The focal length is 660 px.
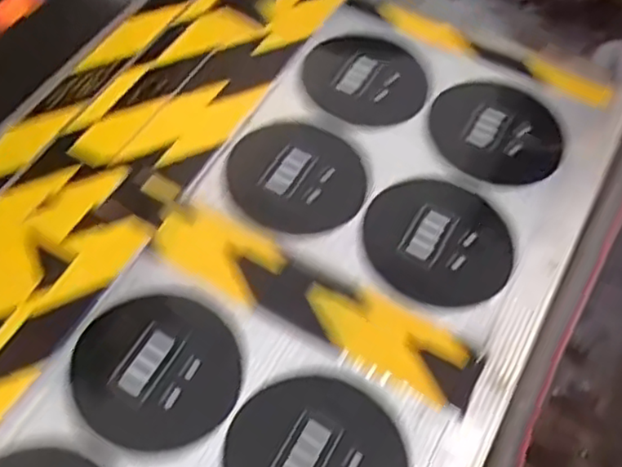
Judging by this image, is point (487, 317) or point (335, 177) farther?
point (335, 177)

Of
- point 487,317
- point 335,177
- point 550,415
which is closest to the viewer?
point 487,317

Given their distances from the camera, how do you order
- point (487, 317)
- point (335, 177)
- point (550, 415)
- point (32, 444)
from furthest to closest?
point (550, 415) → point (335, 177) → point (487, 317) → point (32, 444)

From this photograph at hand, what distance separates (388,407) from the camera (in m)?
0.476

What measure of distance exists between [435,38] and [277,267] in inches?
11.97

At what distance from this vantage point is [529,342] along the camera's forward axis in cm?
51.3

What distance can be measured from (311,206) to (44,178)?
0.230 metres

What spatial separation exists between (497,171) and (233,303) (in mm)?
260

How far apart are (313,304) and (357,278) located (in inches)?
1.62

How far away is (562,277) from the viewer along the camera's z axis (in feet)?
1.770

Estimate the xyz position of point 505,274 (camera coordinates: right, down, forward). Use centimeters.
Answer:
(15.7, 3.3, 53.1)

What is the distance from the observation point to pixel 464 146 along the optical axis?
602 millimetres

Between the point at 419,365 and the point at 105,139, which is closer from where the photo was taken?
the point at 419,365

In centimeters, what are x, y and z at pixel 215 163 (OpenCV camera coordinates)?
(-8.5, -6.2, 58.2)

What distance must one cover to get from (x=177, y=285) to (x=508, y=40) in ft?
2.160

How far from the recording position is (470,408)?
474 mm

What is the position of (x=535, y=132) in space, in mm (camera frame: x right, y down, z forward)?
(208, -93, 610)

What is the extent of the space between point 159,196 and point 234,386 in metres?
0.181

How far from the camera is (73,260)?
530mm

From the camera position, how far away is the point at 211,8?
2.227ft

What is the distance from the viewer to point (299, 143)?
1.966 feet

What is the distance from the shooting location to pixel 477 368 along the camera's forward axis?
1.597 feet

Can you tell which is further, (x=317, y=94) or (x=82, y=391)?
(x=317, y=94)
